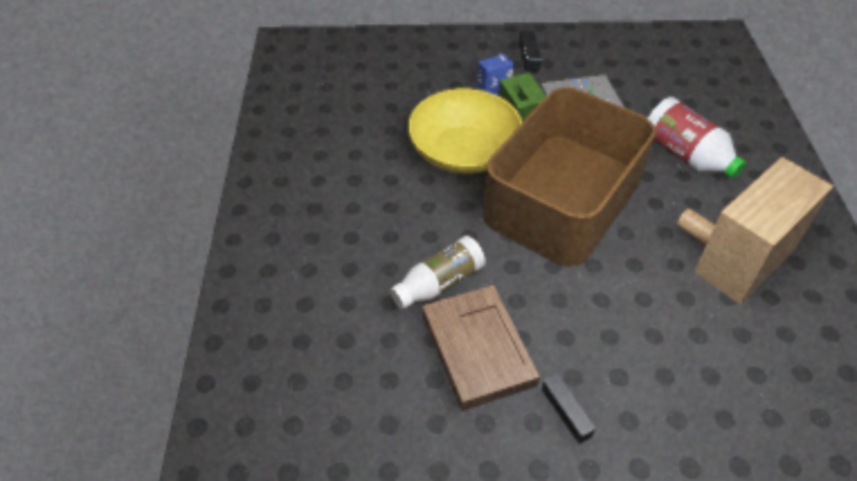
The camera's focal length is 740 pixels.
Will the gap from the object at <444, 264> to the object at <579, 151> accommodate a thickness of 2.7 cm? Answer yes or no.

Yes.

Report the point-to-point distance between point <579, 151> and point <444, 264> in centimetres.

32.7

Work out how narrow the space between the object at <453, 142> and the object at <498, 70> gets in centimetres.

3.2

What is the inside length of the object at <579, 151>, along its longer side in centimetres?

21.7

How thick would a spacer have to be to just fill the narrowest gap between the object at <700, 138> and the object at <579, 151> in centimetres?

5.2

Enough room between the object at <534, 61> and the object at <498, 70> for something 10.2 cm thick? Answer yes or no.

No.

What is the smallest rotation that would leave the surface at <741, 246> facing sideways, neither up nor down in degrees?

0

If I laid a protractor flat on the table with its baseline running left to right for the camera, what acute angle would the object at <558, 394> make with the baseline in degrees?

62

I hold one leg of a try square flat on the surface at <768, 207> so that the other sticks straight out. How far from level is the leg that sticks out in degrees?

90

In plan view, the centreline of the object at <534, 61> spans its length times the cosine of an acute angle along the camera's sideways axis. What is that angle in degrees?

87

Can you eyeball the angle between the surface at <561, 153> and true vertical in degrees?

90

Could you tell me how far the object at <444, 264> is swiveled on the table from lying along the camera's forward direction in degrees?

52

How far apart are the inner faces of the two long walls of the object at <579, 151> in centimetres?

15.2

